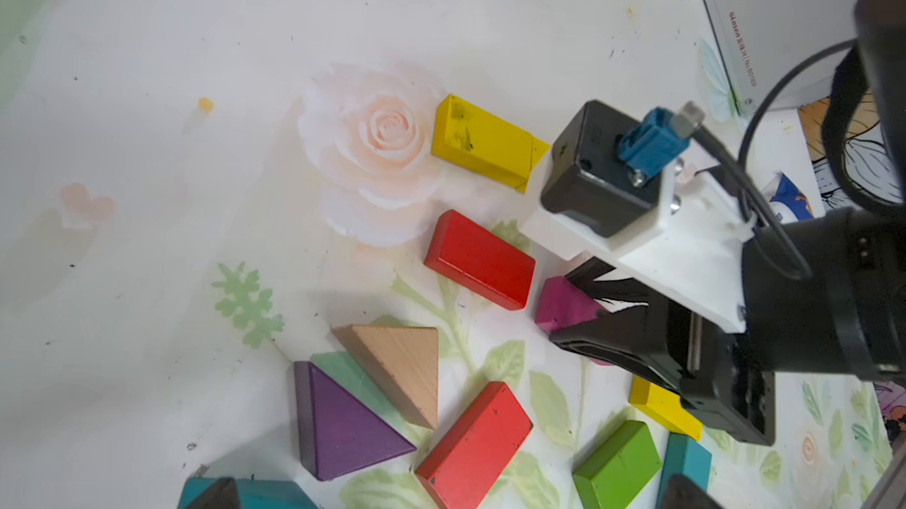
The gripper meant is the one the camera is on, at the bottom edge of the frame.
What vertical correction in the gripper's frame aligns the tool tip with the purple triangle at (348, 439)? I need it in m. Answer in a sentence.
The gripper's vertical error to the purple triangle at (348, 439), expressed in its own frame, is 0.044 metres down.
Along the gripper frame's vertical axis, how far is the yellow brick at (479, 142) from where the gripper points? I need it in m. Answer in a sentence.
The gripper's vertical error to the yellow brick at (479, 142), expressed in its own frame, is 0.035 metres up.
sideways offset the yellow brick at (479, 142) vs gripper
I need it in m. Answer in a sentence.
I need to move sideways to line up with the yellow brick at (479, 142), and the move is 0.013 metres right.
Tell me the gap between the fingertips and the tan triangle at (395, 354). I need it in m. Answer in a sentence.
The distance from the fingertips to the tan triangle at (395, 354) is 0.091 metres.
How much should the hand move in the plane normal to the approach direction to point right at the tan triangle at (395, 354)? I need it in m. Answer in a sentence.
In the end effector's frame, pointing the fingers straight at the tan triangle at (395, 354) calls for a shift of 0.026 metres left and 0.027 metres down.
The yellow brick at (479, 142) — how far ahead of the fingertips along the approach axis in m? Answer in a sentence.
Depth-wise, along the approach, the yellow brick at (479, 142) lies in front of the fingers by 0.184 metres.
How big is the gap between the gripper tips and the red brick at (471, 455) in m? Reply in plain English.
Straight-line range from the fingertips to the red brick at (471, 455): 0.119 metres.
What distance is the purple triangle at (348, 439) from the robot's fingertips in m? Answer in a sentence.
The gap between the jaw tips and the purple triangle at (348, 439) is about 0.082 metres.
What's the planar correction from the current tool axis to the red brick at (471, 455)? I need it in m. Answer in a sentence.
The sideways and vertical offset from the gripper's axis to the red brick at (471, 455) is 0.007 metres right and 0.084 metres down.
